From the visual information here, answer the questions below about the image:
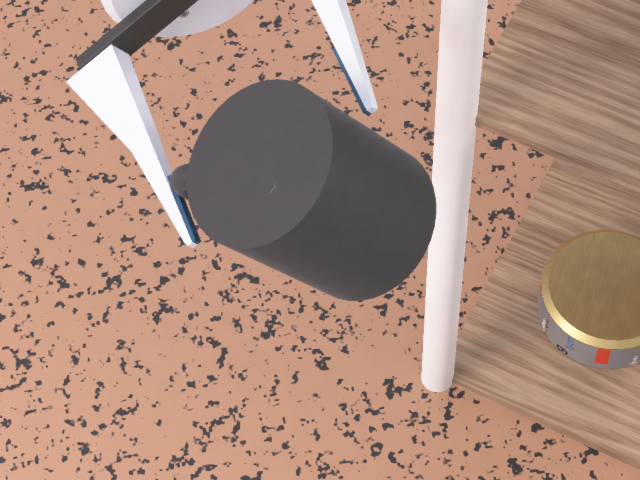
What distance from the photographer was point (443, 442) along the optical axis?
99.1 centimetres

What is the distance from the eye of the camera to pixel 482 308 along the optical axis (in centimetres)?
103.1

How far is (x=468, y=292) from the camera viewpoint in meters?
1.045

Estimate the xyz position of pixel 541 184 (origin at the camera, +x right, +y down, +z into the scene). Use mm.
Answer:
(148, -37, 1078)

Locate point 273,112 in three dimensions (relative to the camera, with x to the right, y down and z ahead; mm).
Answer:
(-18, -49, 620)

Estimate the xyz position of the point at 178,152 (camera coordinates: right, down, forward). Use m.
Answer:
(-0.097, -0.060, 1.109)

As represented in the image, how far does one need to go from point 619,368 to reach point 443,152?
278 mm

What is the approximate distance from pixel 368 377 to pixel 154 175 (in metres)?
0.355

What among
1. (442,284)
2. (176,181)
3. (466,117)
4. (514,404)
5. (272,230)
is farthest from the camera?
(514,404)

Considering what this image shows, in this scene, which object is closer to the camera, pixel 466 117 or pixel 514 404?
pixel 466 117

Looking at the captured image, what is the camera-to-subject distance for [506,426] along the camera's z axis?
995 millimetres

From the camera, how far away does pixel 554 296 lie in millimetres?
994

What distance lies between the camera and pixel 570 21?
0.795 metres

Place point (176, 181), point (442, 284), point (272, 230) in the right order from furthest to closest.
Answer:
point (442, 284), point (176, 181), point (272, 230)

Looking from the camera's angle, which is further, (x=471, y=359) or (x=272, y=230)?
(x=471, y=359)

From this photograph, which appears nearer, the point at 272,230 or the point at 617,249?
the point at 272,230

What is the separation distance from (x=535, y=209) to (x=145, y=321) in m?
0.266

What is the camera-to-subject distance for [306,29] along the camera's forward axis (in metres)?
1.161

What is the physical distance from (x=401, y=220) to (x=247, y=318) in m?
0.412

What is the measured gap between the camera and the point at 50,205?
1.089 m

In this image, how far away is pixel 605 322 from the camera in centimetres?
98.4

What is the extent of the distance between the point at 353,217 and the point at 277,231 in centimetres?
3.2

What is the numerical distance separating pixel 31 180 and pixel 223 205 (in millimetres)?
506
